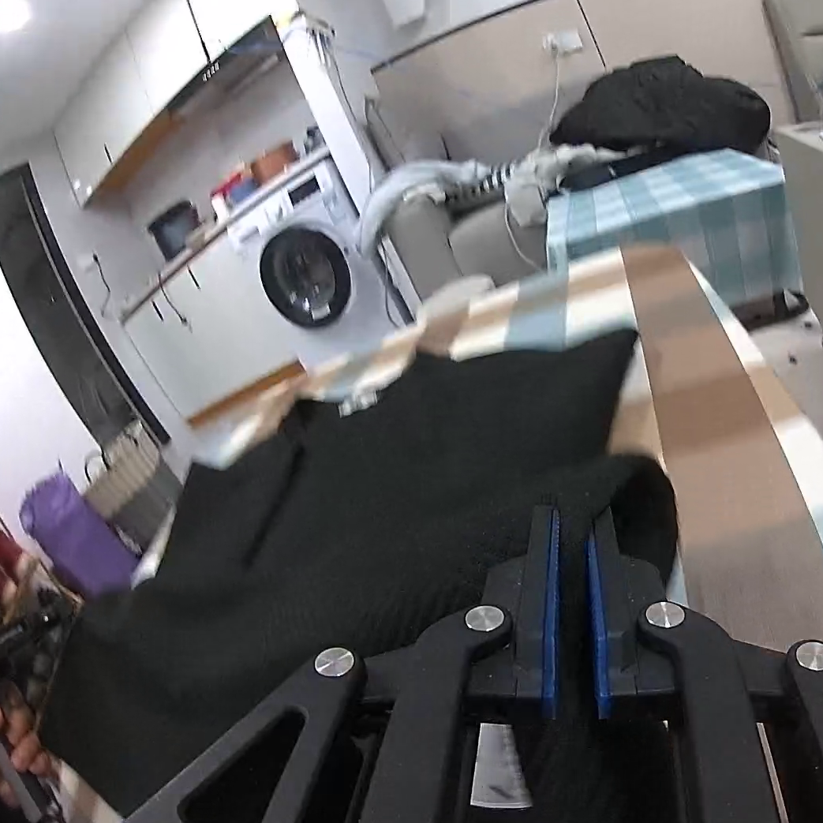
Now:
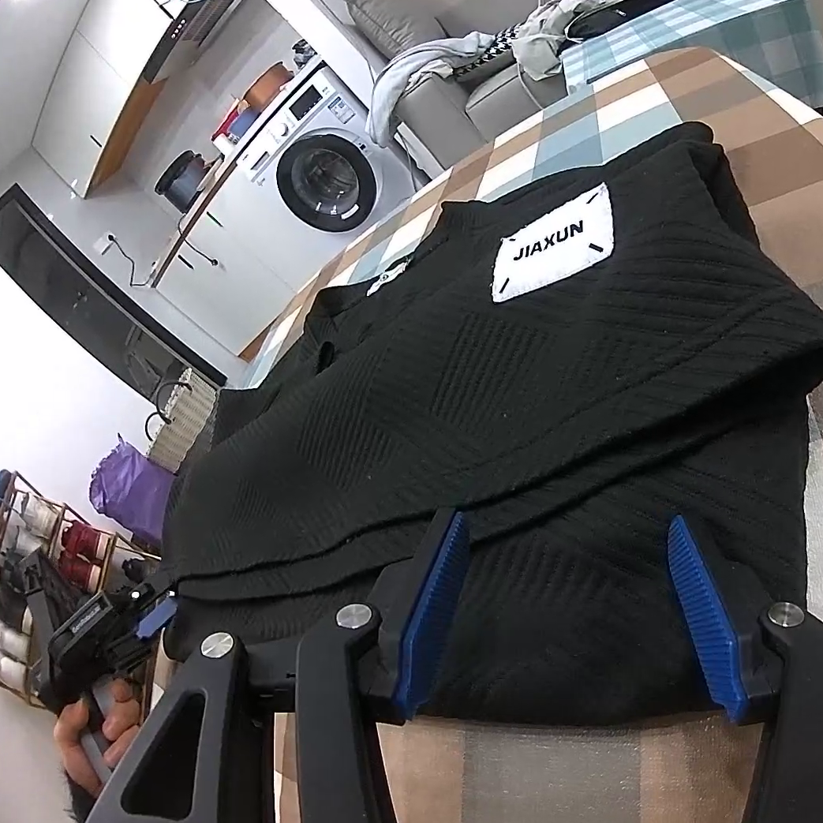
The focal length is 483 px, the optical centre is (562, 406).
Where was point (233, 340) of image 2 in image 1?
[185, 402]
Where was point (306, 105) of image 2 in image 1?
[304, 193]
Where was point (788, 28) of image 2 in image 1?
[764, 212]
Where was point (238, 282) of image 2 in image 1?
[201, 348]
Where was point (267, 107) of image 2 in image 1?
[269, 183]
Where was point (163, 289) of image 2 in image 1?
[130, 330]
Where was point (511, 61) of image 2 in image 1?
[500, 199]
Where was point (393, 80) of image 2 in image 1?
[388, 194]
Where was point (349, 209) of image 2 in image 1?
[321, 309]
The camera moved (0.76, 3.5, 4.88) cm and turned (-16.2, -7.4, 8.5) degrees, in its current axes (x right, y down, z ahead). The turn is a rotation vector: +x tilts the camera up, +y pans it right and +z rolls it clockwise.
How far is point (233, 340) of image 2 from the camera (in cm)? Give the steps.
In image 1: (185, 402)
Lens distortion: too large to triangulate
Estimated depth ≈ 268.3 cm
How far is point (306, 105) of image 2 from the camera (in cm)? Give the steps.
In image 1: (304, 193)
Lens distortion: too large to triangulate
Estimated depth ≈ 164.4 cm
